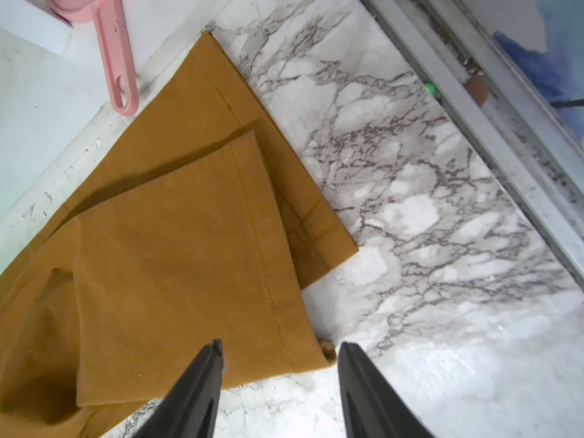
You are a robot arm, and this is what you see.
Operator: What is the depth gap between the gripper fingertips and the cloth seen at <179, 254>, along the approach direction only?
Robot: about 0.085 m
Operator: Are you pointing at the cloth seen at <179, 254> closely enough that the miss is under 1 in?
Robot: no
